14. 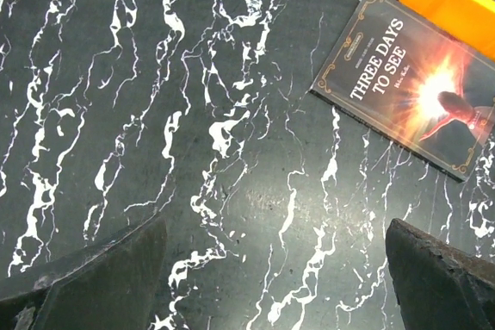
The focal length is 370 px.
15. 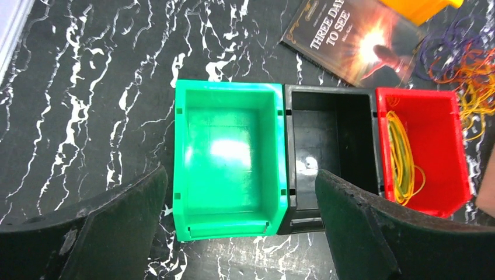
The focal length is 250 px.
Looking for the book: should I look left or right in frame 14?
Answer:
right
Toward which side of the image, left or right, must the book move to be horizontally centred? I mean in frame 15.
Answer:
left
